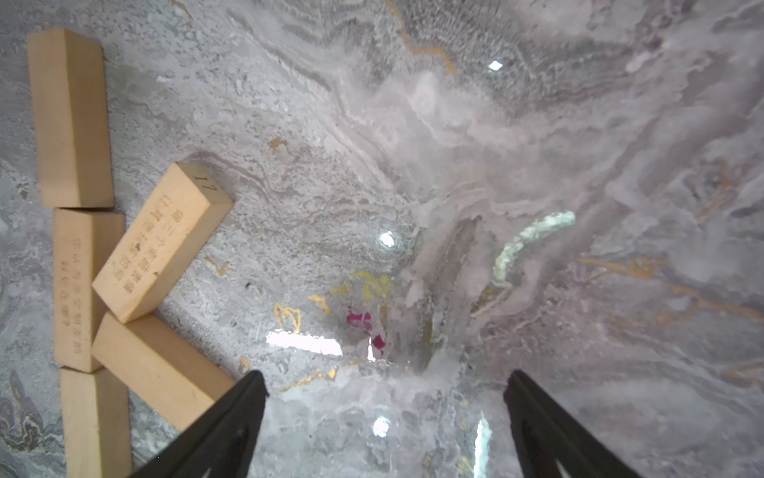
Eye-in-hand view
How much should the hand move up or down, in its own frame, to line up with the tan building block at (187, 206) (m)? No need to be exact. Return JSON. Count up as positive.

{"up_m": 0.05}

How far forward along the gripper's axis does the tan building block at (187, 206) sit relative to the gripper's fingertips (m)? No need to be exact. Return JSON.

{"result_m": 0.04}

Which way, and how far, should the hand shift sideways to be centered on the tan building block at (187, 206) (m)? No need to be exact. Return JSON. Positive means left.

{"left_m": 0.08}

